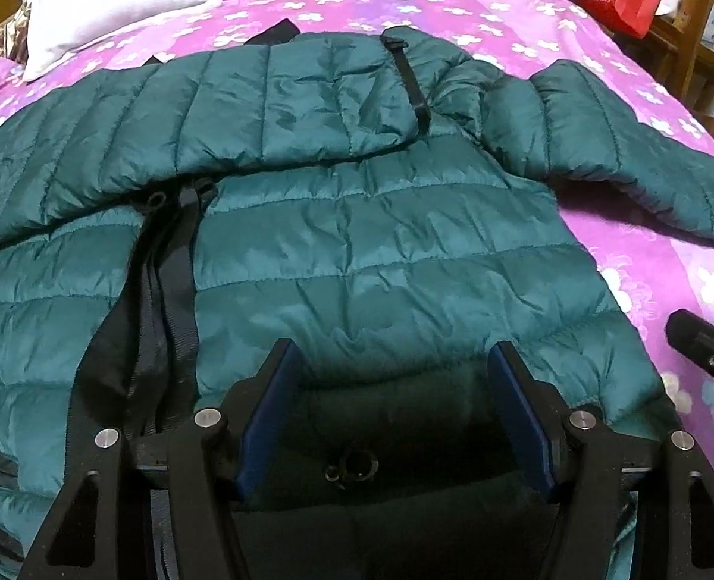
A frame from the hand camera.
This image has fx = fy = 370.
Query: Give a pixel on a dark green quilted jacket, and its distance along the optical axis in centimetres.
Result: column 373, row 229, 16.6 centimeters
